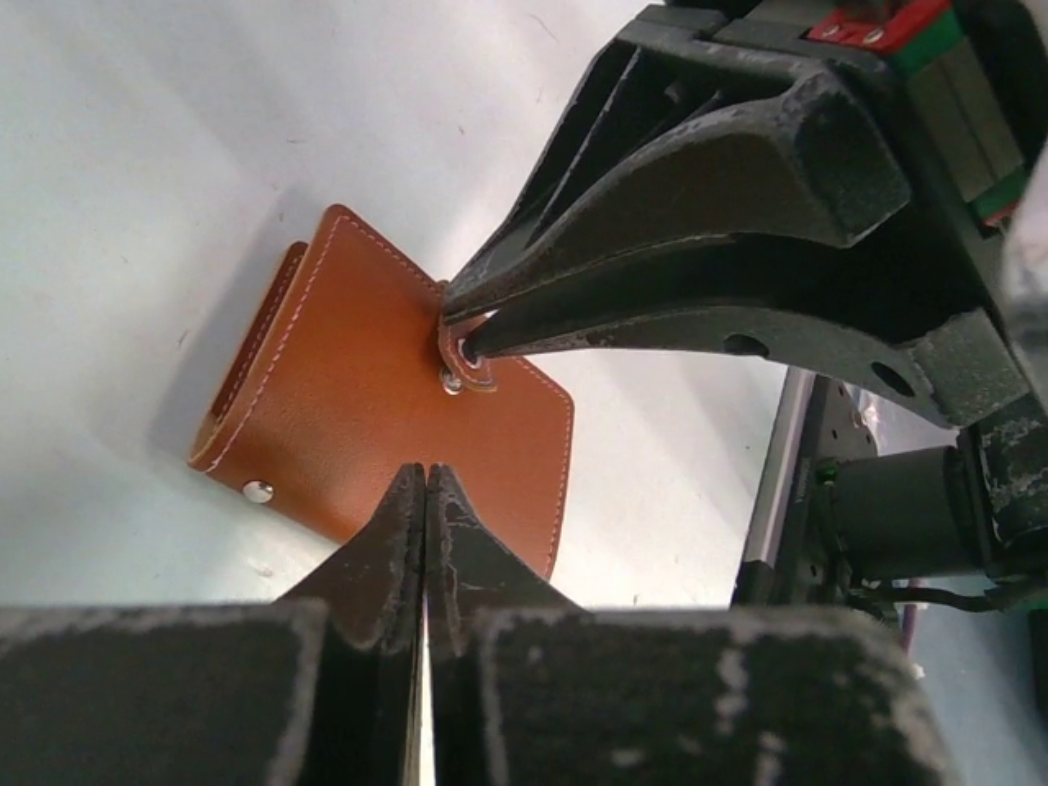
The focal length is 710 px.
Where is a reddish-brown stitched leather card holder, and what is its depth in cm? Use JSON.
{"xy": [343, 377], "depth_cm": 17.1}
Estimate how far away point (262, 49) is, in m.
0.206
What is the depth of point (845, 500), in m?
0.351
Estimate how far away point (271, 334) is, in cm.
16.2
